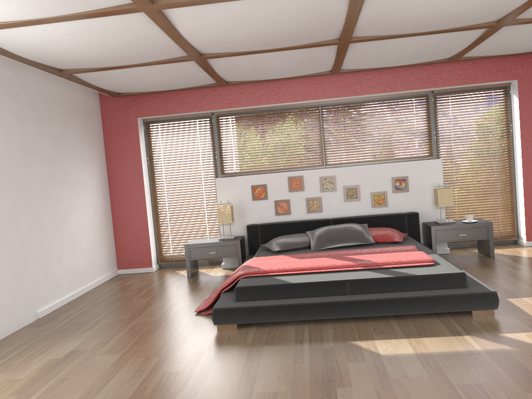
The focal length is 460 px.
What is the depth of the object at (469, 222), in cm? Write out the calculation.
Opposite edges: (461, 221), (477, 221)
True size ≈ 19.0 cm
Apparent size = 477 − 461 = 16 px
Depth = focal length × true size ÷ apparent size = 460 × 19.0 ÷ 16 = 546.2 cm
